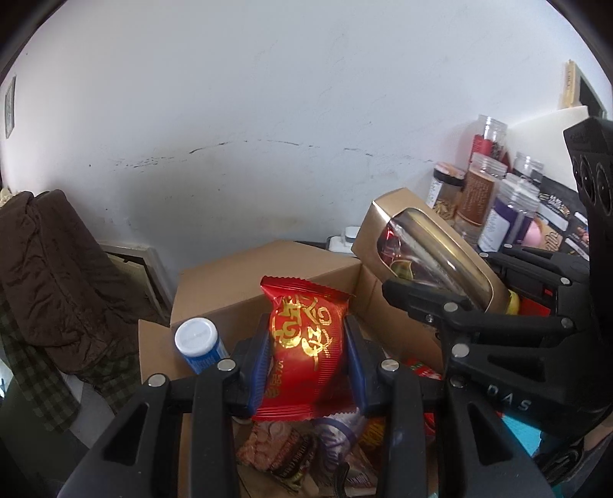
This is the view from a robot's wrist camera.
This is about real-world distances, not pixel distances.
Distance (the point at (415, 165), the point at (161, 173)) ... 53.8 centimetres
farthest of the point at (390, 100) and the point at (198, 264) ... The point at (198, 264)
nearer item, the point at (199, 231) vs the point at (297, 343) ... The point at (297, 343)
the point at (442, 247) camera range ... 11.1 centimetres
closer: the point at (161, 173) or the point at (415, 165) ... The point at (415, 165)
measured distance the point at (198, 264) to the point at (442, 247) ... 61.5 centimetres
d(the point at (199, 231), the point at (390, 100)) ... 49.9 centimetres
